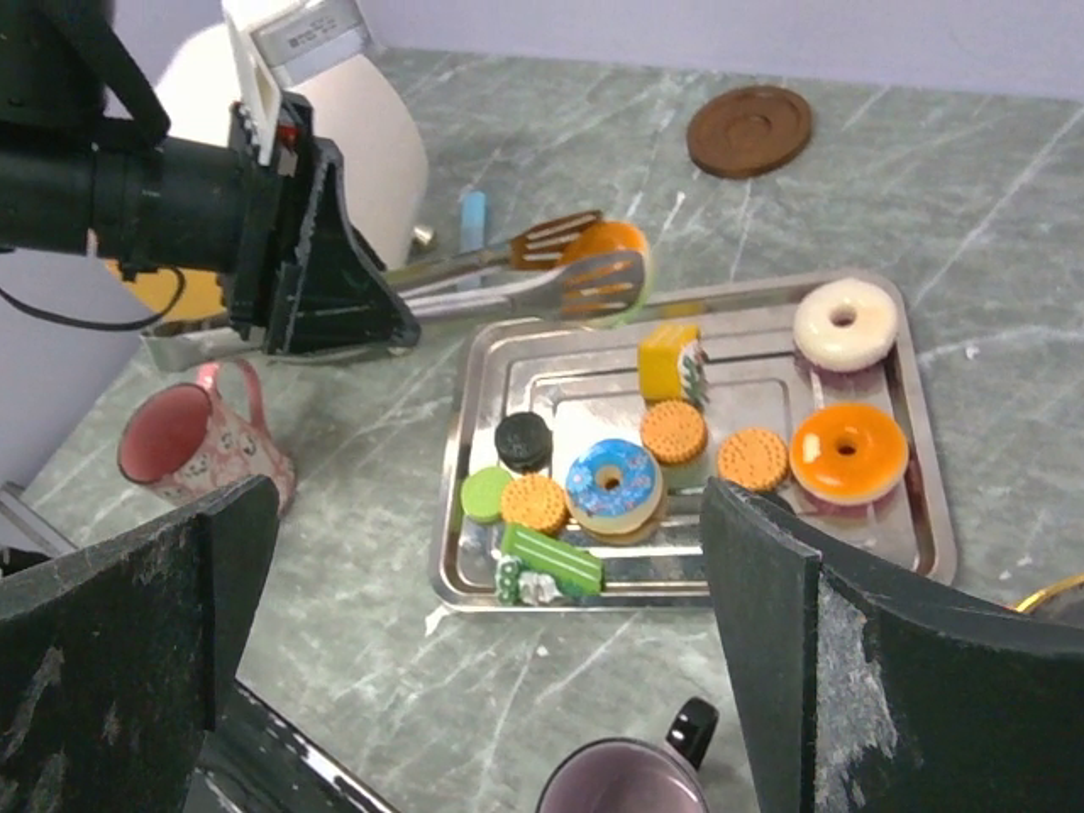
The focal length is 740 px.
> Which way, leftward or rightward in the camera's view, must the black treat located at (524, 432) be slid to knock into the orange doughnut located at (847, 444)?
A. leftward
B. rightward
B
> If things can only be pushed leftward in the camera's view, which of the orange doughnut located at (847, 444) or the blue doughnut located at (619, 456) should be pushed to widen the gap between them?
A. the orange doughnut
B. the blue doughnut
B
